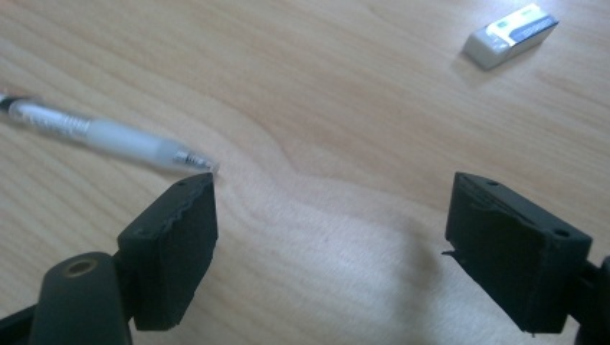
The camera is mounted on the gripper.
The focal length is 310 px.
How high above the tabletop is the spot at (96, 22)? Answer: 0 mm
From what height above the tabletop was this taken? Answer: 113 mm
